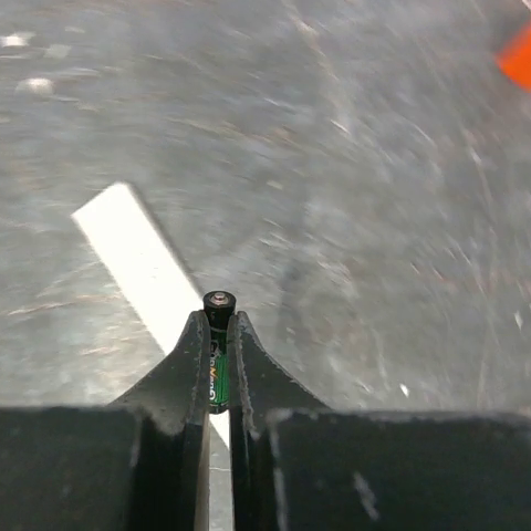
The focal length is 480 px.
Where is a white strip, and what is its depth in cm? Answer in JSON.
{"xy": [113, 220], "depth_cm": 22.5}
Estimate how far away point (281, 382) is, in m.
0.09
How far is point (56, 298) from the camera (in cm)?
23.4
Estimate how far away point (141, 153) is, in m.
0.22
